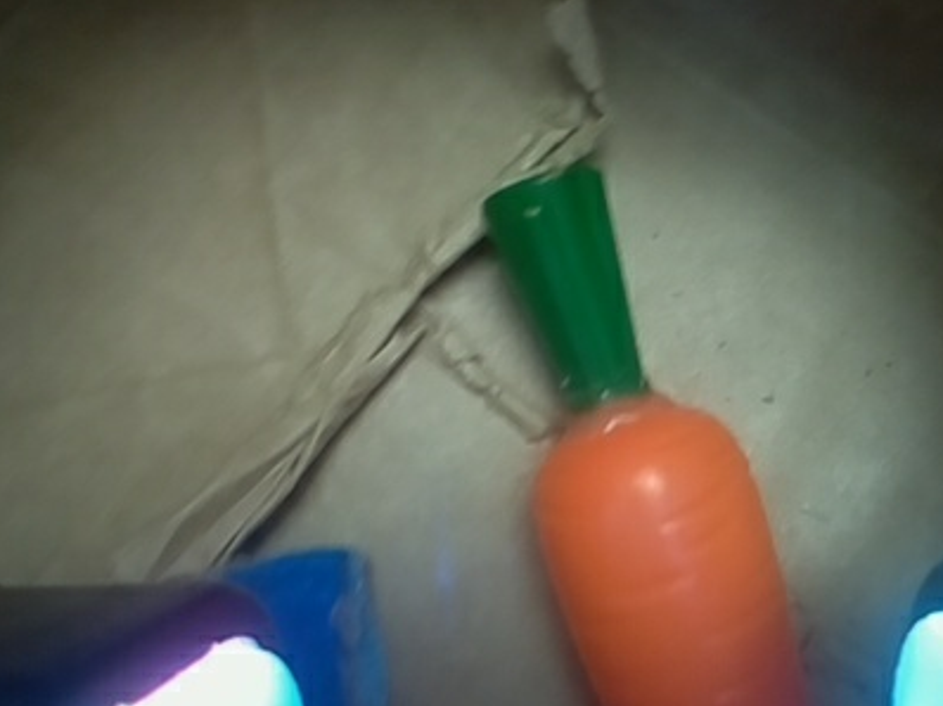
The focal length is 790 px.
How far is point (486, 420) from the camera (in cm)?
11.8
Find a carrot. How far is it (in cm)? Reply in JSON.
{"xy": [652, 527], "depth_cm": 9.5}
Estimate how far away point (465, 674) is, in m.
0.113
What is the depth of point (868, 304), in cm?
12.1
